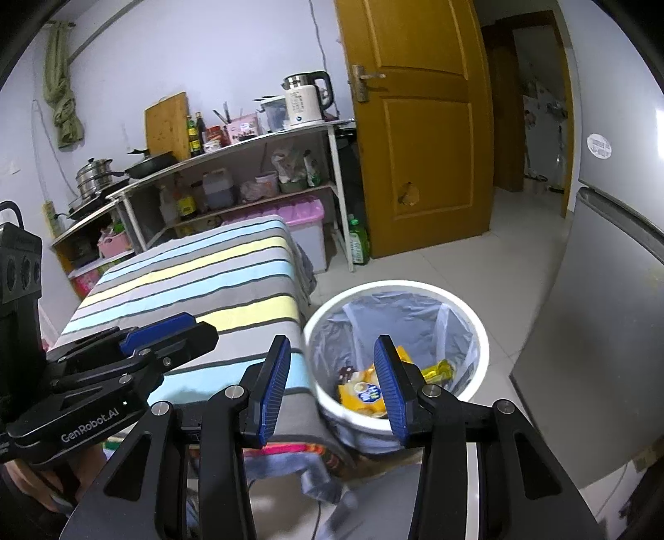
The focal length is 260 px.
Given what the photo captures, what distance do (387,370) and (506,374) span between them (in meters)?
0.873

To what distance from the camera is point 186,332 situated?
0.421 ft

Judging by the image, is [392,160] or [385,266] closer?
[392,160]

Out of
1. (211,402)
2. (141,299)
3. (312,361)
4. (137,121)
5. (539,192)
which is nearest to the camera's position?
(211,402)

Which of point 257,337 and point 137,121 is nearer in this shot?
point 257,337

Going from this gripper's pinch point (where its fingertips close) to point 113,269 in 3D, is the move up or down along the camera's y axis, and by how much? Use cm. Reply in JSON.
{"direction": "up", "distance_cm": 6.5}

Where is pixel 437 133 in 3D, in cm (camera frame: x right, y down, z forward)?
(53.8, -73.1, 105.0)

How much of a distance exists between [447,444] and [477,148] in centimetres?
153.9

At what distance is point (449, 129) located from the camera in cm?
104.3

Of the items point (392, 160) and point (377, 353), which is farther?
point (392, 160)

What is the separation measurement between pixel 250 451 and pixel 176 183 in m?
1.432

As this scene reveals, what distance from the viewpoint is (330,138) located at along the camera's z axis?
0.938m

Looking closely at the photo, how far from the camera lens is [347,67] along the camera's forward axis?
850mm

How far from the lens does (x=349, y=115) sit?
1.274 meters

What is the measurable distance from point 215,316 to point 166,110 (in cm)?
147.3

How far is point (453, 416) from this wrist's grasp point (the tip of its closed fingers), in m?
0.075

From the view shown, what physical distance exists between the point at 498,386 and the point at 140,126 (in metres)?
2.206

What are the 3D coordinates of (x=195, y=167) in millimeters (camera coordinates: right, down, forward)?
(-767, -639, 1212)

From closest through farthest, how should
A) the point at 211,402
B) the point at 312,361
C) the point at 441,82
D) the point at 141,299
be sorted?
the point at 211,402
the point at 312,361
the point at 141,299
the point at 441,82

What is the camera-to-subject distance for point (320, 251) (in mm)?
1255

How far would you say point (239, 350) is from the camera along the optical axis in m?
0.273

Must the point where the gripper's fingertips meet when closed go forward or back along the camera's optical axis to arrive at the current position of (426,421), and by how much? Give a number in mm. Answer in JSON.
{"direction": "back", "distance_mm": 62}

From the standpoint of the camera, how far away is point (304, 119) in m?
0.872

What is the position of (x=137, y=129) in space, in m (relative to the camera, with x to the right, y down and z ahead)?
(-1.206, -0.940, 1.046)

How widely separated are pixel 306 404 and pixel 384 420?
80 mm

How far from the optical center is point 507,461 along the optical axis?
0.140 ft

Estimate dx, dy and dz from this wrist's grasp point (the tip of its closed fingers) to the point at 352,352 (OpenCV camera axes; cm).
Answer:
(3.6, 8.8, 29.2)
